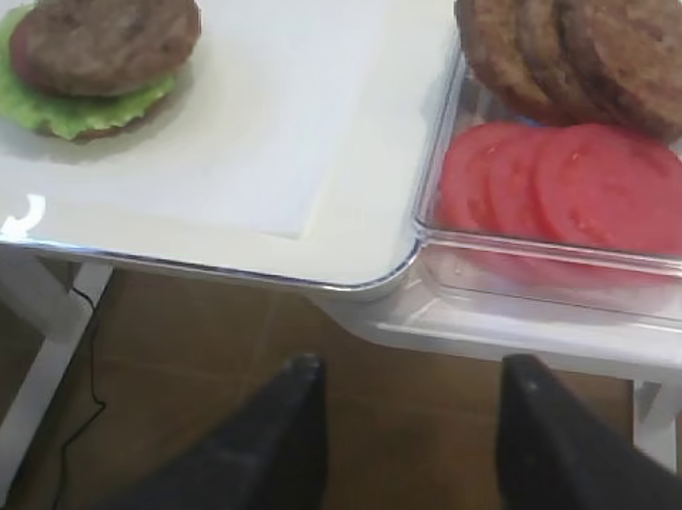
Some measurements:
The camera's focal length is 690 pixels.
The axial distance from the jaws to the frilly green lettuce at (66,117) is 0.26m.
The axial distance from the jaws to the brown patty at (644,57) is 0.23m.
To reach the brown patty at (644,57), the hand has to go right.
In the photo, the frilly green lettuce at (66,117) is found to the left of the gripper.
